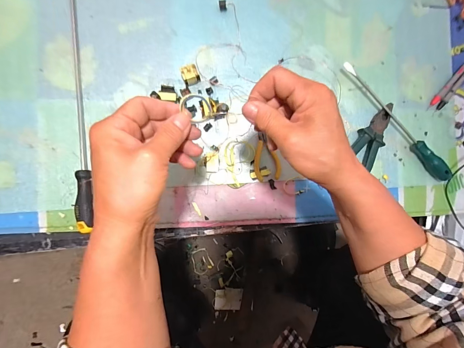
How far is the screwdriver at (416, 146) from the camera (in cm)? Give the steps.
Edge pixels: (343, 68), (450, 179)
Physical size across the line of sight ≈ 28.5 cm
Size in pixels = √((450 - 343)² + (179 - 68)²) = 154 px
Focal length ≈ 270 px
Distance from the camera = focal length · physical size / size in pixels = 270 · 28.5 / 154 = 50.0 cm
